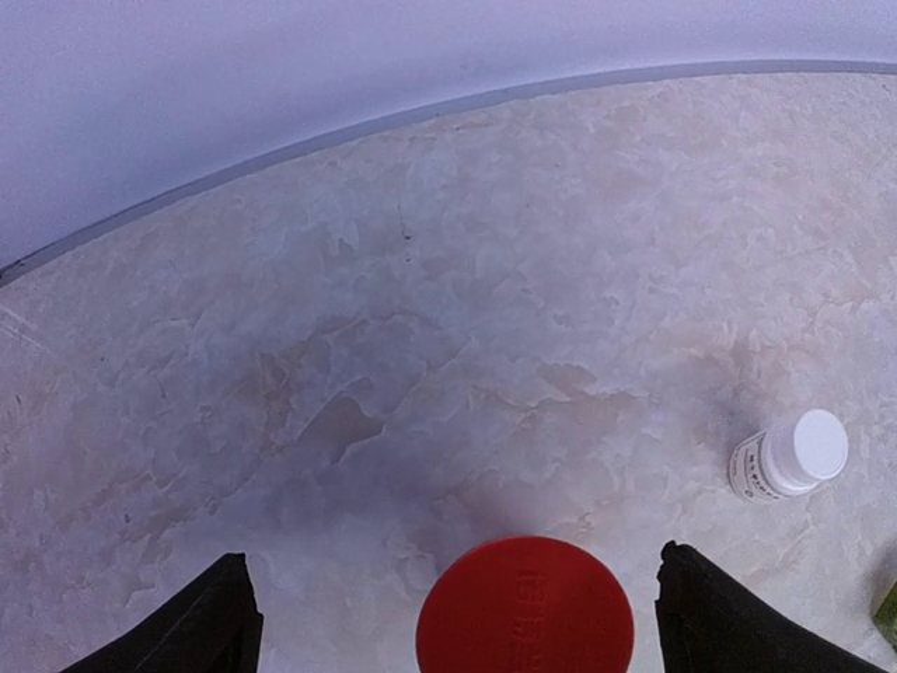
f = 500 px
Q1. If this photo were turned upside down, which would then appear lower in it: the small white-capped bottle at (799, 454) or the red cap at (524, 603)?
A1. the small white-capped bottle

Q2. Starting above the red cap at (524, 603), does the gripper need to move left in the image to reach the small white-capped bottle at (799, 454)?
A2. no

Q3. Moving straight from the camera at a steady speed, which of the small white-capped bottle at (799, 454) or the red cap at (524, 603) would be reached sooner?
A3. the red cap

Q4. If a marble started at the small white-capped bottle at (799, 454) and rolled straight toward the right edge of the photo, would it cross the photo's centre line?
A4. no

